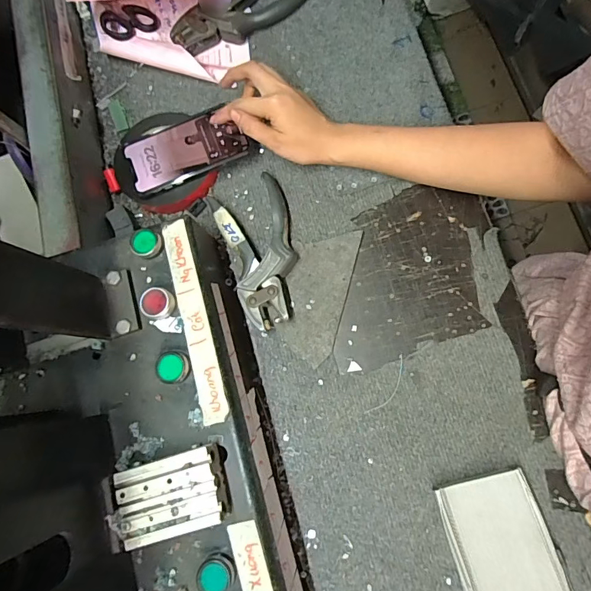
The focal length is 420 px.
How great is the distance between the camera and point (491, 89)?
1.43 meters

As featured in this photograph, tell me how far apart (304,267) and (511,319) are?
0.23 metres

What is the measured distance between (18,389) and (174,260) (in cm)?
18.7

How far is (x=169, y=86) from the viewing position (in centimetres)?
53.2

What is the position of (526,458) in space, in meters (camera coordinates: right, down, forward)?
(0.224, 0.157, 0.399)

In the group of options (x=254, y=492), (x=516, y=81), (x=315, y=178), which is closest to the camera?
(x=254, y=492)

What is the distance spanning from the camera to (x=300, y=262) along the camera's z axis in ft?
1.54

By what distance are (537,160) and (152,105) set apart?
0.45 metres

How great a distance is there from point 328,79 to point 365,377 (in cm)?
35.7

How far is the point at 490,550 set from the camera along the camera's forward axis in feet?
1.22

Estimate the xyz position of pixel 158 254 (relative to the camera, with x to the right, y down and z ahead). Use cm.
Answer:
(-13.0, -4.0, 40.6)

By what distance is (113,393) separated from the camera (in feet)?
1.28

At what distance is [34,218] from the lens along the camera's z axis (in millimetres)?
473

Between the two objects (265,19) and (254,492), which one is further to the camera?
(265,19)

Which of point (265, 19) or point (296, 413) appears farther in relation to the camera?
point (265, 19)

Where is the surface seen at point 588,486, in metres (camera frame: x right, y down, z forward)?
(0.255, 0.166, 0.358)

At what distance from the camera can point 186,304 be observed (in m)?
0.40

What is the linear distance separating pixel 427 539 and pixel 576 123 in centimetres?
38.4

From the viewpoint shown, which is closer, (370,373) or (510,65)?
(370,373)

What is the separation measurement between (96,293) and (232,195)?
0.621ft

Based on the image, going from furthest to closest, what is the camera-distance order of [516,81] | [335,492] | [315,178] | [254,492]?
[516,81] → [315,178] → [335,492] → [254,492]

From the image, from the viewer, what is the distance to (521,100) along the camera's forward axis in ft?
4.40

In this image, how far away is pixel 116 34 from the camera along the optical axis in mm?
511
